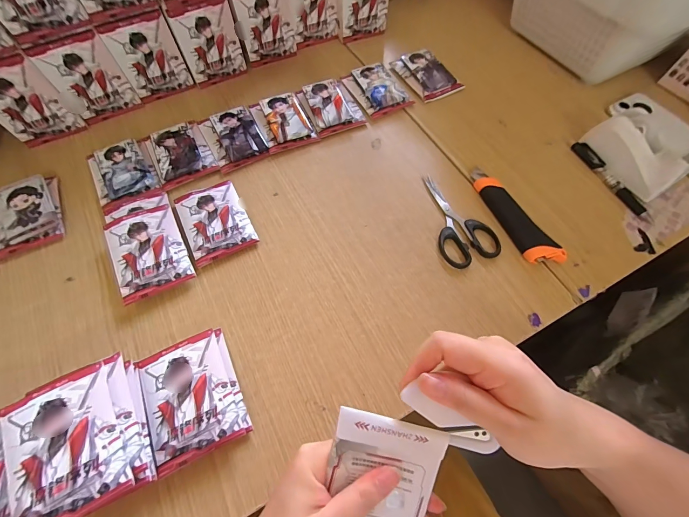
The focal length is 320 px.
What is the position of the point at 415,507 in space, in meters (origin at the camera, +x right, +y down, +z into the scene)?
(0.047, 0.166, 0.212)

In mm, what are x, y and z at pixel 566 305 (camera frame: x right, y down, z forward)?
(238, 51, 340)

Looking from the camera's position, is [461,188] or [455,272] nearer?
[455,272]

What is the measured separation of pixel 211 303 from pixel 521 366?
0.968 ft

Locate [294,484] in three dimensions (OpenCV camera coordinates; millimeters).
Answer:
(-32, 144, 202)

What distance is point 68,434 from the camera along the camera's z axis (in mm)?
242

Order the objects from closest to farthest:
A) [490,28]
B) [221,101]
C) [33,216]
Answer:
[33,216]
[221,101]
[490,28]

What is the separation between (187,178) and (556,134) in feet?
1.681

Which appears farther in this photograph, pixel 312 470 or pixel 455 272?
pixel 455 272

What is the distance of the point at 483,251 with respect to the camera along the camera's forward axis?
14.27 inches

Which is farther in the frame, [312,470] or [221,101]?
[221,101]

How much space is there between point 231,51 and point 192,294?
37.2 cm

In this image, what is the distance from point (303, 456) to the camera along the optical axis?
0.698ft

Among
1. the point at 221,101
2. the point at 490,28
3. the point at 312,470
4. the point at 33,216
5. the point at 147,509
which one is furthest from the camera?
the point at 490,28

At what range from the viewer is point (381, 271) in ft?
1.173

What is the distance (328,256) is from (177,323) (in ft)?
0.579

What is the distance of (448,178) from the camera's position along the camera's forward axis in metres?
0.414

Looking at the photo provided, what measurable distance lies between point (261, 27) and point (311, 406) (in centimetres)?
52.6

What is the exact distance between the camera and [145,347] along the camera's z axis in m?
0.325

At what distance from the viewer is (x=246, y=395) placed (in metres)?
0.304

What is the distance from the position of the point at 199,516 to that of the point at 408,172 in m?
0.416

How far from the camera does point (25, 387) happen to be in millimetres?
308

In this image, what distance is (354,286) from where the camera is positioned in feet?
1.152
